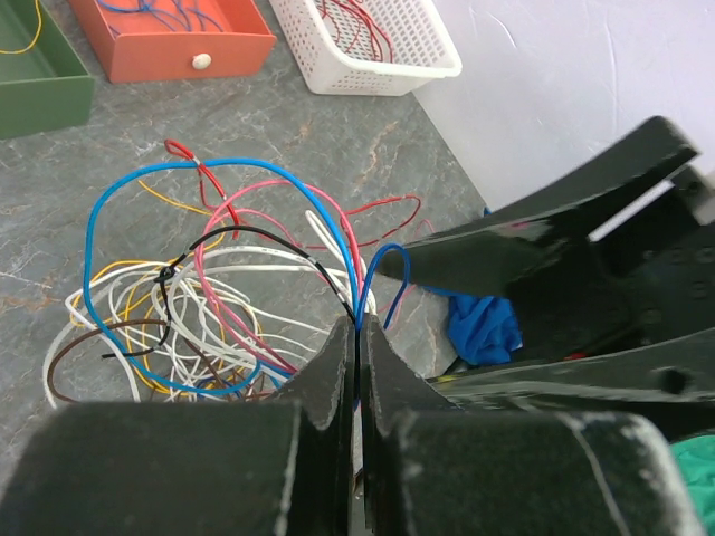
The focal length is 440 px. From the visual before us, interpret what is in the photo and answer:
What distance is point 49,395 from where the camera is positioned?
333mm

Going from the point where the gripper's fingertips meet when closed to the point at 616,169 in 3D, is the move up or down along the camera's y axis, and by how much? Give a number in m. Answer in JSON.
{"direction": "up", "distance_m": 0.057}

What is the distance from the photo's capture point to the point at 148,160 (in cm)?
44.5

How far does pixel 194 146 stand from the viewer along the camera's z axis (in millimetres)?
481

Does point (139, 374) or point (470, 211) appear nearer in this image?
point (139, 374)

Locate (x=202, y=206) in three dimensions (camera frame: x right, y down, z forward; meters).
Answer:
(-0.170, -0.067, 0.461)

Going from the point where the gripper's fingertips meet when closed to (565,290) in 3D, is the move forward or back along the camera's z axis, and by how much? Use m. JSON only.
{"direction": "forward", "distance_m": 0.043}

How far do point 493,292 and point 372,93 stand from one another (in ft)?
1.790

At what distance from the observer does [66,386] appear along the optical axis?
1.119 feet

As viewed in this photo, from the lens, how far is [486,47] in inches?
27.22

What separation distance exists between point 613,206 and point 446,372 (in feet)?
1.431

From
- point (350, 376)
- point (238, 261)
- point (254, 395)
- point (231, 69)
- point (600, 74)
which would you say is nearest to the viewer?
point (350, 376)

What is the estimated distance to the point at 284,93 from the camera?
586 mm

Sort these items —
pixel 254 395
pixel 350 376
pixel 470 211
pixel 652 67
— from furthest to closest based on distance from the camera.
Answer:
pixel 470 211 → pixel 652 67 → pixel 254 395 → pixel 350 376

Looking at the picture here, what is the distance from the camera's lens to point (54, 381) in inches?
13.32

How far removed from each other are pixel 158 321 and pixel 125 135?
0.201 metres

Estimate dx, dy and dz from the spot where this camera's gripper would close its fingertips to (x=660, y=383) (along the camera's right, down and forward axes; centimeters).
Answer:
(8.8, 1.5, -2.3)

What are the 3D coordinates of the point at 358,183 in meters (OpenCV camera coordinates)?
(-0.008, -0.118, 0.604)

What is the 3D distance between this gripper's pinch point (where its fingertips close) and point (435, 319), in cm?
45.9

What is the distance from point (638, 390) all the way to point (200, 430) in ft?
0.442

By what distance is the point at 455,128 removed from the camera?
77.9 cm

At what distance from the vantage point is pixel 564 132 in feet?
2.206

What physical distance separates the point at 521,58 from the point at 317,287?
1.580ft

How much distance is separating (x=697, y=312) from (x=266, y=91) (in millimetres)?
544

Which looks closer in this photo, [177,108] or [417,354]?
[177,108]

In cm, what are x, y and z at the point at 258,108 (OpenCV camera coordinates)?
(-13.3, -20.3, 55.1)

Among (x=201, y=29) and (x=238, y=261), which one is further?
(x=201, y=29)
